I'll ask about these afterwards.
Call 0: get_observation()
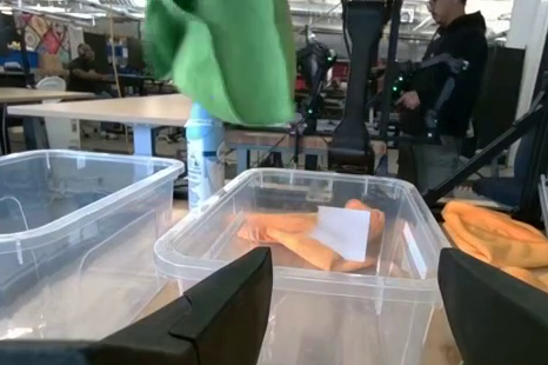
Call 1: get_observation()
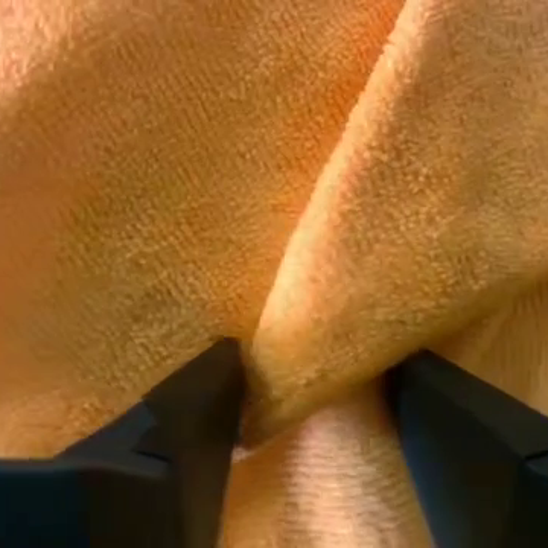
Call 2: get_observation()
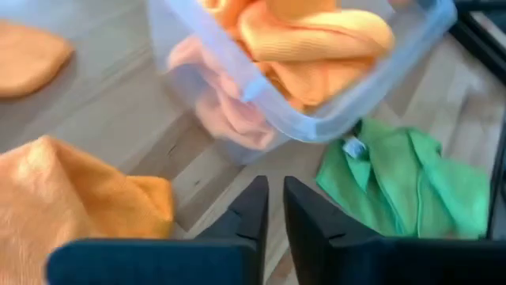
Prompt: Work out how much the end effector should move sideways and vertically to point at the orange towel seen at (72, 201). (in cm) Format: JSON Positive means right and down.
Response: {"right_cm": -13.8, "down_cm": 4.2}

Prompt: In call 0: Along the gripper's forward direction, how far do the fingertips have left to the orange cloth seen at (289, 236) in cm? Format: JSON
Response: {"estimate_cm": 28.4}

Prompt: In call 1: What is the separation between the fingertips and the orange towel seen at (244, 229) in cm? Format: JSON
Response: {"estimate_cm": 3.5}

